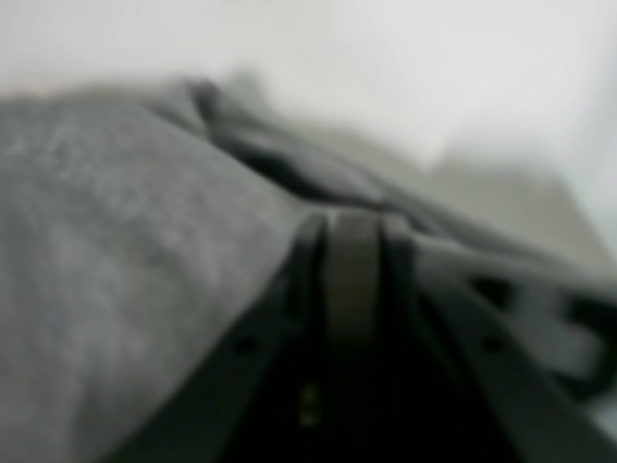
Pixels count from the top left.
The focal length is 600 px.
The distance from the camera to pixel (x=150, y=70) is 8 in.
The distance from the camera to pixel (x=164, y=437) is 3 in.
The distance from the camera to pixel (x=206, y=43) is 8 in.
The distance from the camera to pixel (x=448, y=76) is 6 in.
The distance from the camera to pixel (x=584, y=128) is 6 in.
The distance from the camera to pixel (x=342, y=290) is 4 in.
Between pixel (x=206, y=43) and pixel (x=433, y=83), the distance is 3 in.
